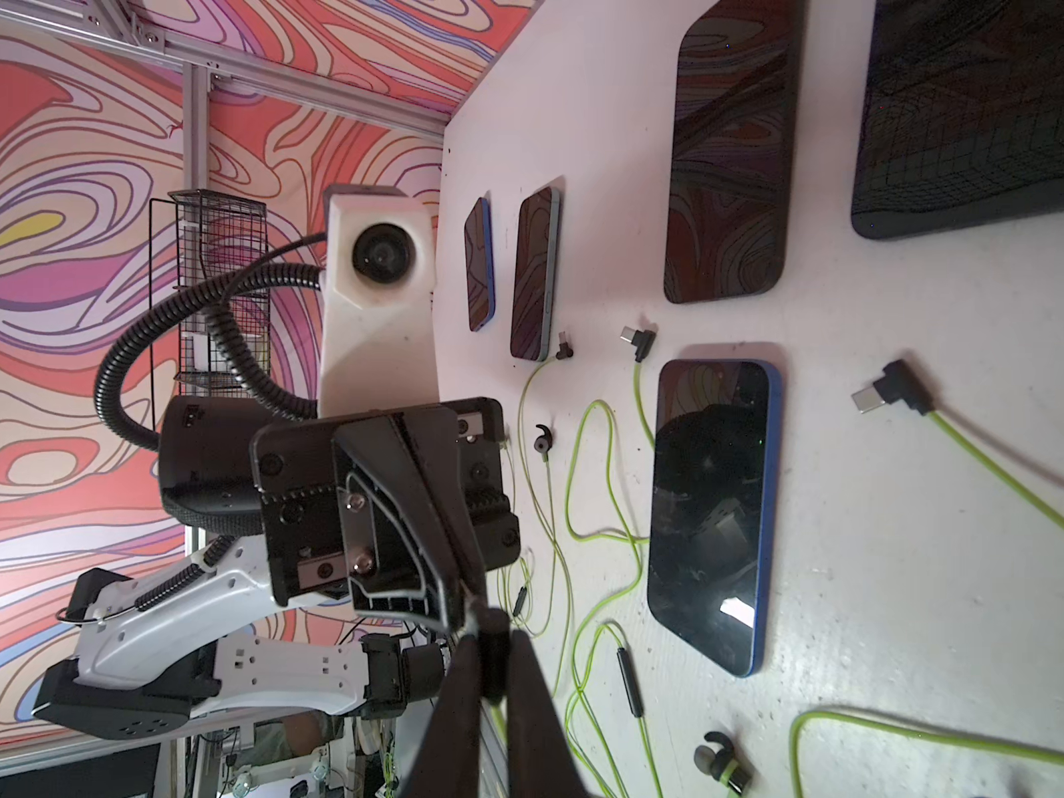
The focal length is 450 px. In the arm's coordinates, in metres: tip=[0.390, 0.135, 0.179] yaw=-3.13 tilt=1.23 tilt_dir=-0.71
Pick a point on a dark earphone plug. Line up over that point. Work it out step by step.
Dark earphone plug: pixel (488, 643)
Going straight down, the gripper lands at: (923, 594)
Offset right in the image ≈ 0.009 m, ignoring height (the point only appears left of the landing spot because of the viewpoint)
Offset up in the image ≈ 0.006 m, ignoring height (the point only appears below the landing spot because of the viewpoint)
Image right, in the arm's axes = (cos(yaw), sin(yaw)) = (cos(-3.13), sin(-3.13)) = (-1.000, -0.012)
Image up, in the arm's axes = (-sin(yaw), cos(yaw)) = (0.012, -1.000)
Move = offset right * image right + offset up * image up = 0.009 * (-1.000, -0.012) + 0.006 * (0.012, -1.000) = (-0.009, -0.006) m
New position = tip + move = (0.390, 0.135) + (-0.009, -0.006) = (0.381, 0.129) m
Distance to move = sqrt((-0.009)^2 + (-0.006)^2) = 0.011 m
Lined up before the move (within 0.02 m)? 0.011 < 0.02, so yes
